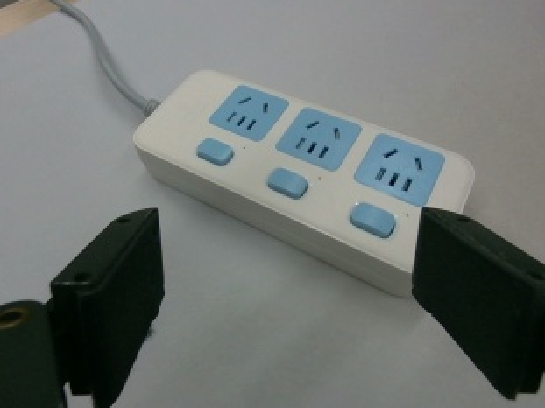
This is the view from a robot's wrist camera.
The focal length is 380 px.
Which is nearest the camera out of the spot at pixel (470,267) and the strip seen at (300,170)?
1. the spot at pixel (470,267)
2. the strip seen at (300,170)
1
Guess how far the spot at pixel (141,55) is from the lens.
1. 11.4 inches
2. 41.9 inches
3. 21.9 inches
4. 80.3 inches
1
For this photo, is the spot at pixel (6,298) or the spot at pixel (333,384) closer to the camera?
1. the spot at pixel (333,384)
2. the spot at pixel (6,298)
1
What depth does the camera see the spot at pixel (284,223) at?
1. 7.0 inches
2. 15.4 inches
1
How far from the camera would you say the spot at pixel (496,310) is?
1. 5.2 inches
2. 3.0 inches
2
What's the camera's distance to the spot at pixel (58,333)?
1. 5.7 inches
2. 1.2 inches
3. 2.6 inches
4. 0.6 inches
3
